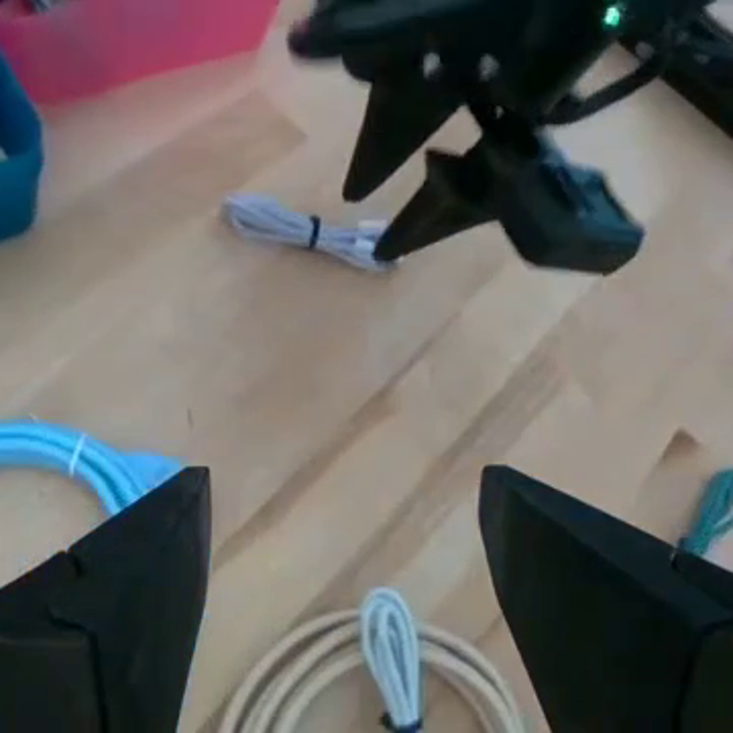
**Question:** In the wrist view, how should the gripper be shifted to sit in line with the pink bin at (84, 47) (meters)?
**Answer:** left: 0.116 and up: 0.099

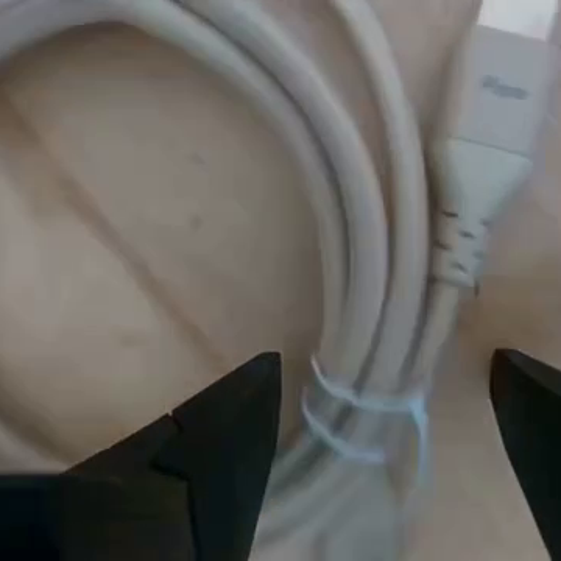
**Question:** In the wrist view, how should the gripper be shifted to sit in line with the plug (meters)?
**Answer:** right: 0.020 and up: 0.052

